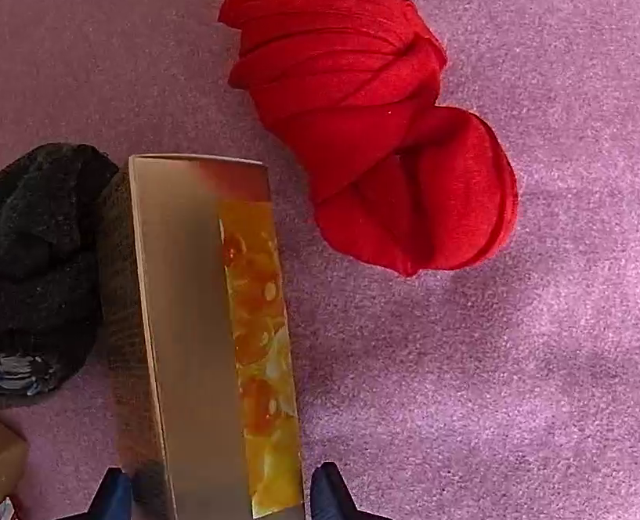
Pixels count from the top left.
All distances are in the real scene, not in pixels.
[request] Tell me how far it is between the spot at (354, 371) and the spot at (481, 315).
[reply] roughly 3.9 cm
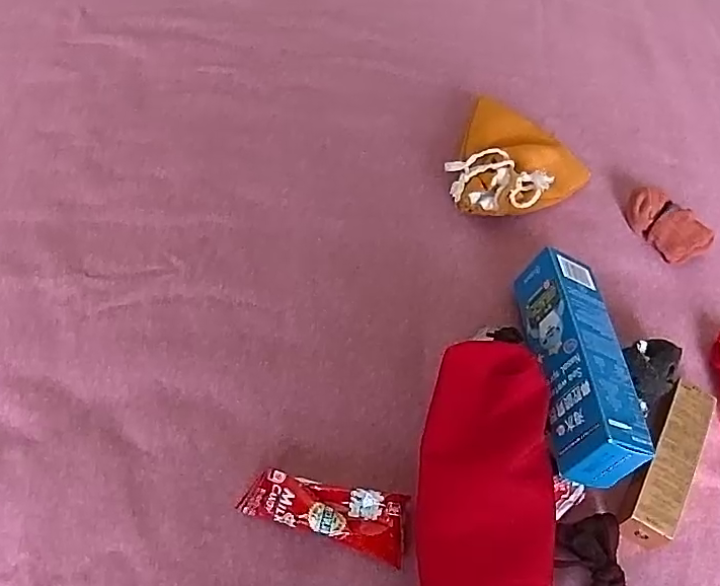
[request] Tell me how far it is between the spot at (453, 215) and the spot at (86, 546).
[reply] roughly 38.9 cm
